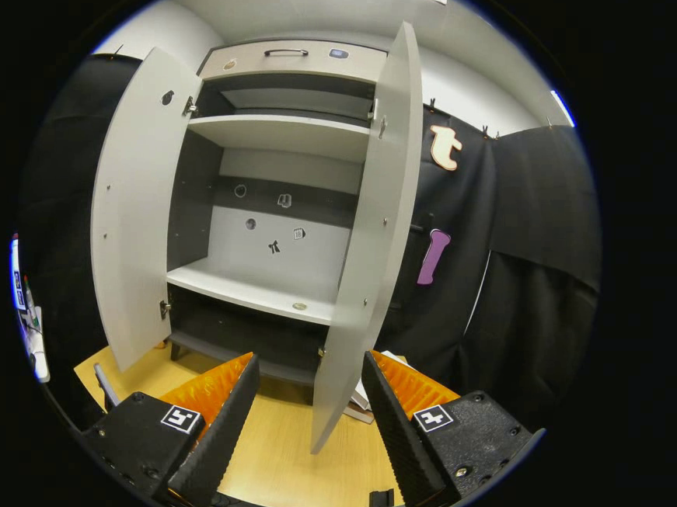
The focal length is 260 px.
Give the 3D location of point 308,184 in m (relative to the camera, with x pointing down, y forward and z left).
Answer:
(-0.244, 0.734, 0.087)

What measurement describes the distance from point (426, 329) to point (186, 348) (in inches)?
38.63

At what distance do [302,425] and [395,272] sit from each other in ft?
1.74

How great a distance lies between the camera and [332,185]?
2.406 ft

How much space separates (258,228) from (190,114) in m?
0.46

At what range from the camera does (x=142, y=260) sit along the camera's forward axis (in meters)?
0.46

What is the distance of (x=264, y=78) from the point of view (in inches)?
17.96

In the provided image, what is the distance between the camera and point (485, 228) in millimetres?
1010

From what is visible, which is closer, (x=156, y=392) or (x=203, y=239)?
(x=156, y=392)

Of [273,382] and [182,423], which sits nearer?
[182,423]

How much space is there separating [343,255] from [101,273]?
665mm

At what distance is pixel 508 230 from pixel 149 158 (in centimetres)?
130.8

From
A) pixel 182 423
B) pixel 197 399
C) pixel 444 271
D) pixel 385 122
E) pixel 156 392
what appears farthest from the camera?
pixel 444 271

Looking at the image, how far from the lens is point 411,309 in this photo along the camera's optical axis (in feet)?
3.41

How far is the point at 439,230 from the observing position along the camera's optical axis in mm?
1012

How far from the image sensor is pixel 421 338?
105.0 centimetres

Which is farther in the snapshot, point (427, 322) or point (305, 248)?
point (427, 322)

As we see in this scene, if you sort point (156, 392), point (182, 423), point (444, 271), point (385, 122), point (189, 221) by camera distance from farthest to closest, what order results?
point (444, 271), point (189, 221), point (156, 392), point (385, 122), point (182, 423)

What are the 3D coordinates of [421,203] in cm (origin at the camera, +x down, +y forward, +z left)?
(-24.4, 99.5, -36.0)

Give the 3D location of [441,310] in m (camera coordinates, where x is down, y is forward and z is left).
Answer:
(0.290, 1.039, -0.479)

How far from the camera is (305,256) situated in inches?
30.21

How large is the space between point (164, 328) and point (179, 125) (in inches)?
26.26

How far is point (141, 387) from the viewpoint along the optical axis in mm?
417
